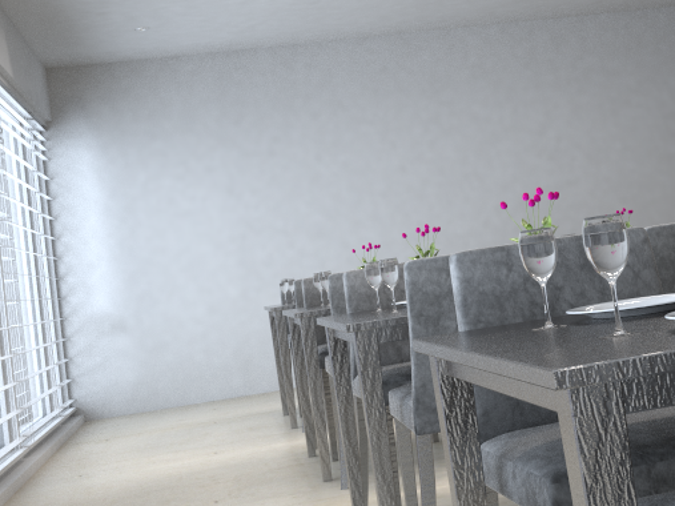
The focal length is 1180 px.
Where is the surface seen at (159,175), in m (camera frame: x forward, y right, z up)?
(8.61, -1.28, 0.57)

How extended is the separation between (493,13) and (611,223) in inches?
293

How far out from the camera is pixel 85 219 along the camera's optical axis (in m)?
8.56

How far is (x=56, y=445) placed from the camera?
697 centimetres

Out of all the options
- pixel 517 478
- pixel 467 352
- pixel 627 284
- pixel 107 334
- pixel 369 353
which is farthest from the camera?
pixel 107 334

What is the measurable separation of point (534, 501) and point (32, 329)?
6.44 meters

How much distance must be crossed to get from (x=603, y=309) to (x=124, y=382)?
709cm

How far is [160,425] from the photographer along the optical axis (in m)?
7.46

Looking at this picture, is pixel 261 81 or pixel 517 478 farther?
pixel 261 81

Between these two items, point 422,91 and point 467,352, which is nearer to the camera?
point 467,352

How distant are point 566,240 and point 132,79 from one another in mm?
6936

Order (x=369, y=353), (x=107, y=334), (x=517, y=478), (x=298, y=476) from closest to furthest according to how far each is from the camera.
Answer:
(x=517, y=478) → (x=369, y=353) → (x=298, y=476) → (x=107, y=334)

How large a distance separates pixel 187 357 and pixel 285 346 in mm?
2471

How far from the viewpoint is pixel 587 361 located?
1.11 metres

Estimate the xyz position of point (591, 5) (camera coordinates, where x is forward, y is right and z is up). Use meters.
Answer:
(8.65, 1.92, 1.86)

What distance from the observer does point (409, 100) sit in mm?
8823

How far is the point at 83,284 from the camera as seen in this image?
853 cm

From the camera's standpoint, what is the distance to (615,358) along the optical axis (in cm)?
109

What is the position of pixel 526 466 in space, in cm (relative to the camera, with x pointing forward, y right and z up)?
(169, 27, -30)

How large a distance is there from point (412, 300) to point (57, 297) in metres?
6.30

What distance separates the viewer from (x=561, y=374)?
1082mm

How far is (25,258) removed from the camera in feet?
25.4

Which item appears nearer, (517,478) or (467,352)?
(467,352)
